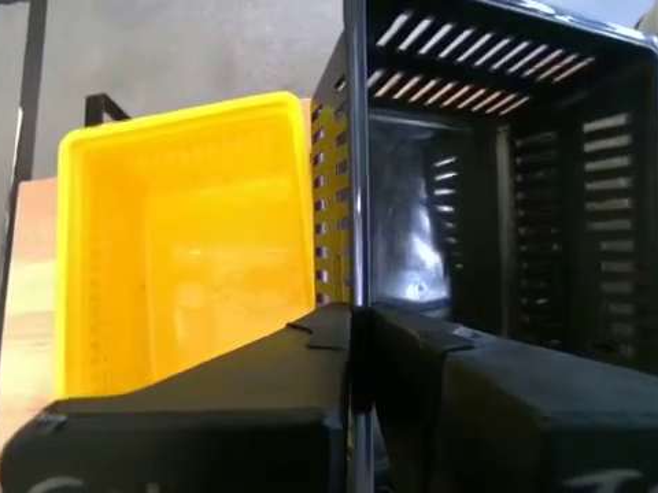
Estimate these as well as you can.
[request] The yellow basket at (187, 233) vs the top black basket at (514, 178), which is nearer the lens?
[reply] top black basket
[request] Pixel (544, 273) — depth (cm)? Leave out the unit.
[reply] 19.8
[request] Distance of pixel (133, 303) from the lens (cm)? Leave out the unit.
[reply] 23.4
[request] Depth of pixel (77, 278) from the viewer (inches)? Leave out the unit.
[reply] 7.9
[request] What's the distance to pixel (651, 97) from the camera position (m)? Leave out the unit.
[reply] 0.168
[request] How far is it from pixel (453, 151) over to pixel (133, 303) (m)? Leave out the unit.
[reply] 0.180
